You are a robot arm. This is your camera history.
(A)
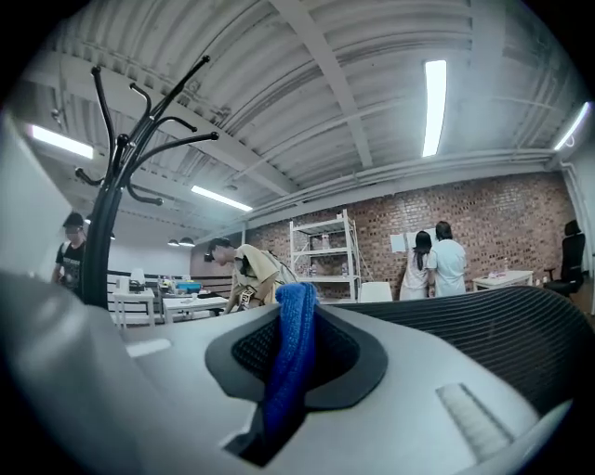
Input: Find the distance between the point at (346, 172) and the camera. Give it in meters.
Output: The depth is 2.62 metres.
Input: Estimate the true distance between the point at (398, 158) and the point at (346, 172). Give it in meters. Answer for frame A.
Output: Looks like 1.02 metres.
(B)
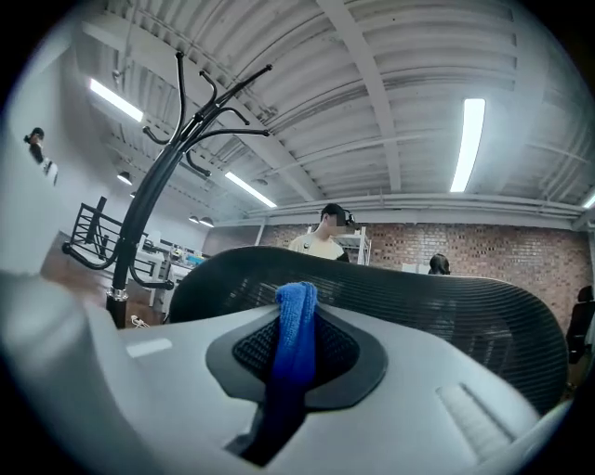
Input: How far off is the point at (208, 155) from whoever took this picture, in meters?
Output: Depth: 2.59 metres.
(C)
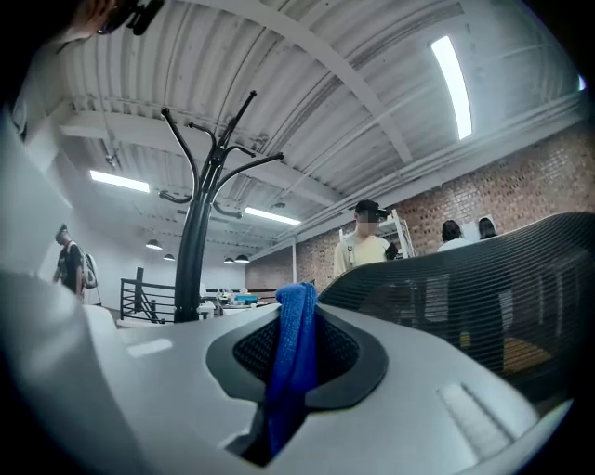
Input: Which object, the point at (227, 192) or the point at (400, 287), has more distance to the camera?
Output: The point at (227, 192), it's more distant.
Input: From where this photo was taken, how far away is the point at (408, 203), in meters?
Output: It's about 2.13 metres away.
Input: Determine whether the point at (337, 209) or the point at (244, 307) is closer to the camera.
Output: The point at (244, 307) sits closer.
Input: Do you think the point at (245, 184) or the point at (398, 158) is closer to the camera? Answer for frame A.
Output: The point at (398, 158), by the look of it.
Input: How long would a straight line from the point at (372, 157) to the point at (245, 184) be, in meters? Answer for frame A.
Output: Estimated: 2.53 metres.
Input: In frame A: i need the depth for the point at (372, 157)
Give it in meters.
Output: Its depth is about 2.10 metres.
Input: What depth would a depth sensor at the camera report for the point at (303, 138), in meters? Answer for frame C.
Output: Roughly 1.78 metres.
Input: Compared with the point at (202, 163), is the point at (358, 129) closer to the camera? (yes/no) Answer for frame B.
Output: yes
